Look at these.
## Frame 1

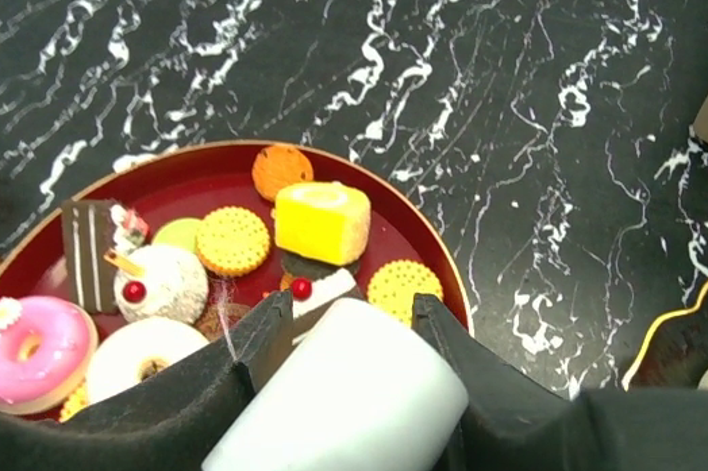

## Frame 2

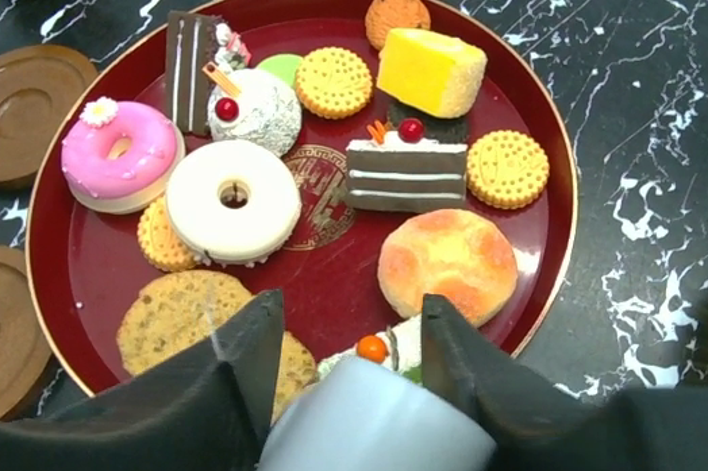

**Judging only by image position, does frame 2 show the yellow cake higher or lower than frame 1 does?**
Higher.

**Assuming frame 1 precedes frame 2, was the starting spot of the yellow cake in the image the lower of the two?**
Yes.

